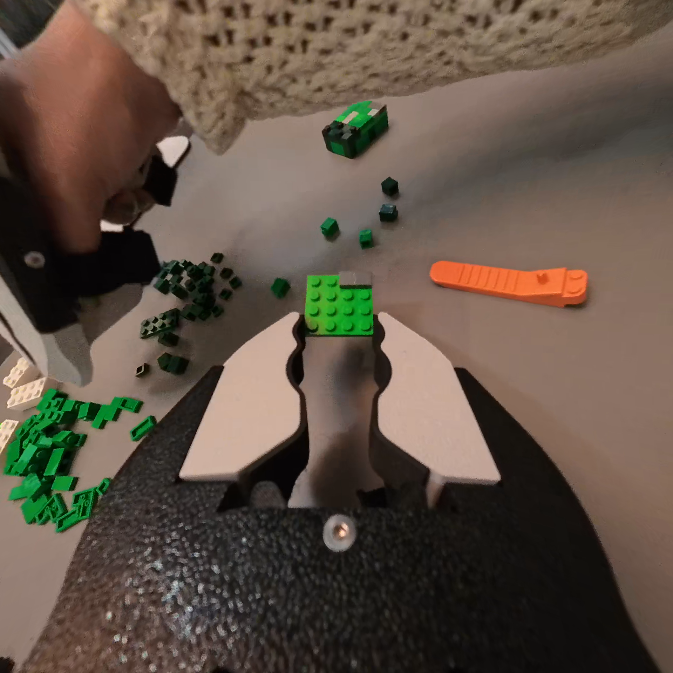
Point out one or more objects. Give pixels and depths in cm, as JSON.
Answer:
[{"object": "grey tabletop", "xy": [510, 204], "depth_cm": 17.8}, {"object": "bright green plate", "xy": [338, 306], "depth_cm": 13.6}, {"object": "orange brick separator", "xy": [510, 284], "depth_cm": 15.0}, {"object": "small finished green block model", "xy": [355, 129], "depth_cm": 23.1}, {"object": "cream knitted sleeve", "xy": [327, 54], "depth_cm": 12.7}]

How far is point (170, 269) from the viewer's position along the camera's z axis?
235 millimetres

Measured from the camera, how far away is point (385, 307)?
172mm

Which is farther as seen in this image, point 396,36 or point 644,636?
point 396,36

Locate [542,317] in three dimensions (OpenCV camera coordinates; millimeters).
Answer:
(105, -10, 144)

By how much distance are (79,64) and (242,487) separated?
0.17 meters

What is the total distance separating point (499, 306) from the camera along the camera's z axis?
15.2cm

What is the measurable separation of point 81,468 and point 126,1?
23.9 cm

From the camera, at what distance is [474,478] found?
0.204ft

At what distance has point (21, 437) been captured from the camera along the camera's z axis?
19.8 centimetres

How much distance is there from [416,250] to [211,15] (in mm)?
142

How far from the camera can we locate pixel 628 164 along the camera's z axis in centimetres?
16.6

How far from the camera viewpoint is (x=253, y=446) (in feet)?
0.22

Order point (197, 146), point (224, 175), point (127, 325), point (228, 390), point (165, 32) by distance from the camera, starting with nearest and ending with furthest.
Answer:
1. point (228, 390)
2. point (165, 32)
3. point (127, 325)
4. point (224, 175)
5. point (197, 146)

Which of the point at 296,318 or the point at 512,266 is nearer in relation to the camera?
the point at 296,318

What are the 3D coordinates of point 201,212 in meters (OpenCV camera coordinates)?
(-0.132, -0.121, 0.275)

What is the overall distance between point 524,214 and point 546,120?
0.09 m

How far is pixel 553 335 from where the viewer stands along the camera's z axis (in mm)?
138
